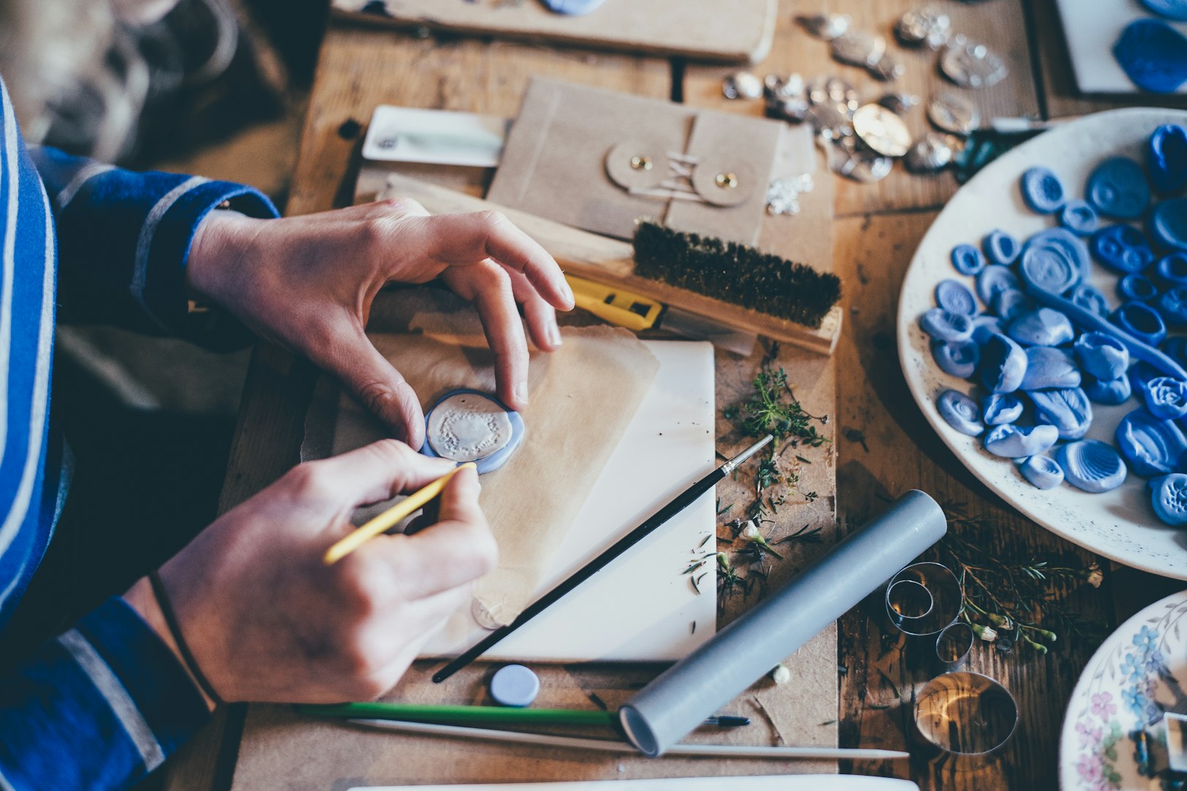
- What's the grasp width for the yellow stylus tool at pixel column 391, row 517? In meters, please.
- 0.007 meters.
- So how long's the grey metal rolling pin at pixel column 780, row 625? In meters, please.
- 0.166 meters.
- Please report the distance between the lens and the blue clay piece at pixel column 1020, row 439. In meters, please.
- 0.482 meters.
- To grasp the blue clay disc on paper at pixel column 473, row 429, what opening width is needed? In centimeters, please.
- 4.7 centimeters.
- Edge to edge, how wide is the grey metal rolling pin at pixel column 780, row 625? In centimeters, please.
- 3.2 centimeters.
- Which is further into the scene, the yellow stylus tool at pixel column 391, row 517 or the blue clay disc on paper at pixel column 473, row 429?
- The blue clay disc on paper.
